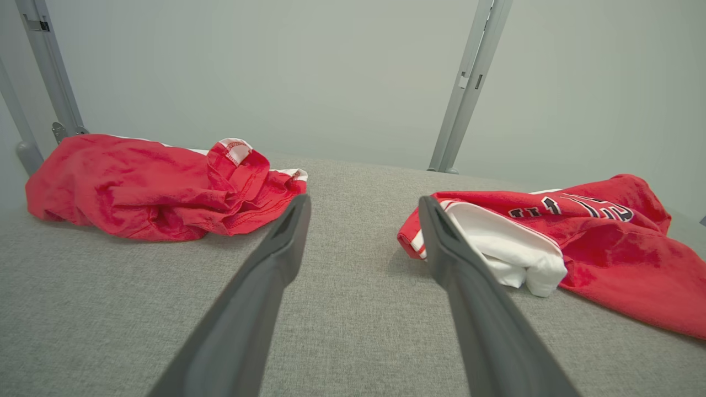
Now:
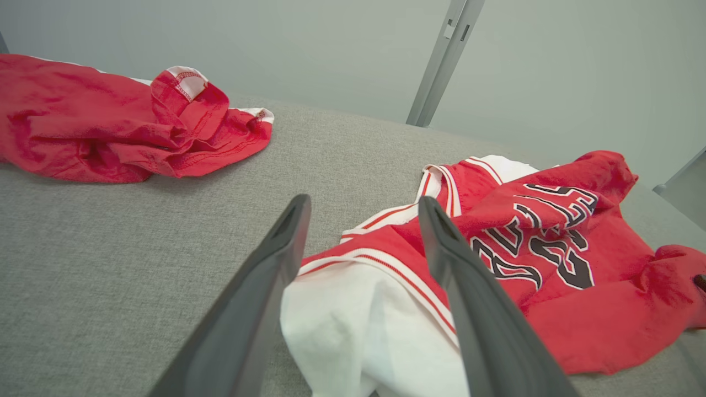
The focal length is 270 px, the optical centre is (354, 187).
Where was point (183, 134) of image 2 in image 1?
[233, 197]
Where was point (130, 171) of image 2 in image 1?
[190, 230]
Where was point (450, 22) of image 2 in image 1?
[463, 74]
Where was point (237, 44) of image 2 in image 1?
[273, 108]
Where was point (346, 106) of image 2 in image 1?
[371, 154]
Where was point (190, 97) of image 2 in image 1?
[237, 162]
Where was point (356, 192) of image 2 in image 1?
[383, 242]
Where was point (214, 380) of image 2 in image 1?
on the gripper
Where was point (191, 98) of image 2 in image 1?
[238, 163]
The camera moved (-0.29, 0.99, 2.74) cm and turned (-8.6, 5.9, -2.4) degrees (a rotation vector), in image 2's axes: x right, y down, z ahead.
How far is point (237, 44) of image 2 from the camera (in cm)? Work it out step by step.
In image 1: (273, 108)
Lens distortion: small
Without the rotation = (273, 108) rotated by (8.6, -5.9, 2.4) degrees = (240, 53)
Shift in y = 53 - 44 = 9 px, too small to triangulate
Depth ≈ 58.9 cm
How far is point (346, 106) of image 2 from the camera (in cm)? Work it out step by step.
In image 1: (371, 154)
Lens distortion: small
Without the rotation = (371, 154) rotated by (8.6, -5.9, 2.4) degrees = (345, 112)
Shift in y = 112 - 106 = 6 px, too small to triangulate
Depth ≈ 69.7 cm
